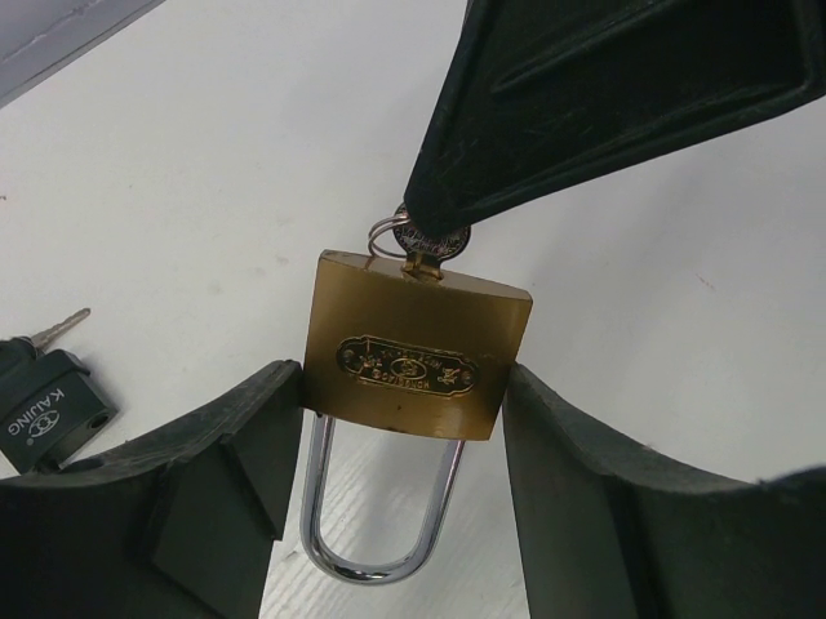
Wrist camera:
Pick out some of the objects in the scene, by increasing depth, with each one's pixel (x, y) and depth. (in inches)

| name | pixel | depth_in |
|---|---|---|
| black padlock | [50, 405] | 10.8 |
| key | [43, 339] | 12.3 |

